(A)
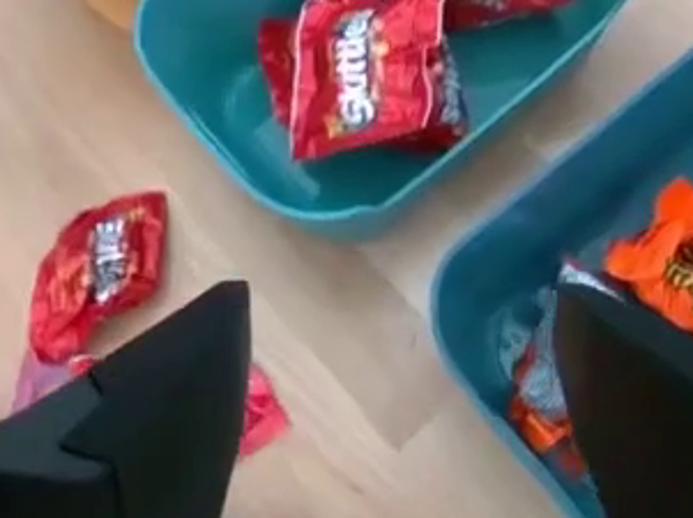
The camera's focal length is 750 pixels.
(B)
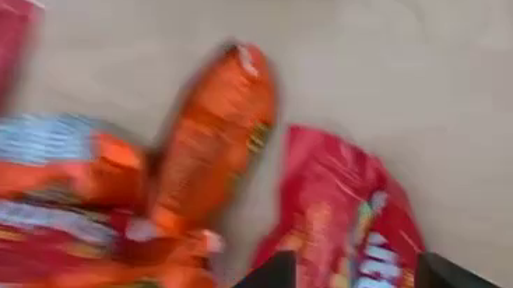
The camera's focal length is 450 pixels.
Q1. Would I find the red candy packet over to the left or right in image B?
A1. right

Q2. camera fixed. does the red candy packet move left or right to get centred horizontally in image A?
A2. right

